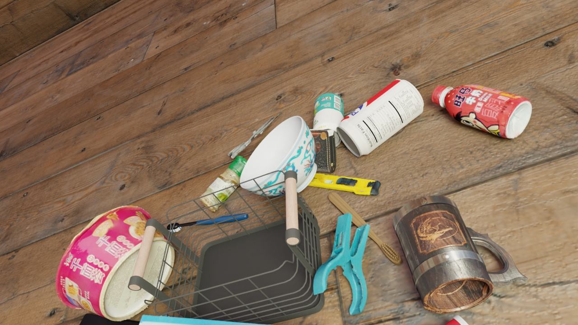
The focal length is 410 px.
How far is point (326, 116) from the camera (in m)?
0.72
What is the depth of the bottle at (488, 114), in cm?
61.0
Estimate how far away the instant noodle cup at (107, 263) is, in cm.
63.9
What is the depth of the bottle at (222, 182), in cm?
76.3
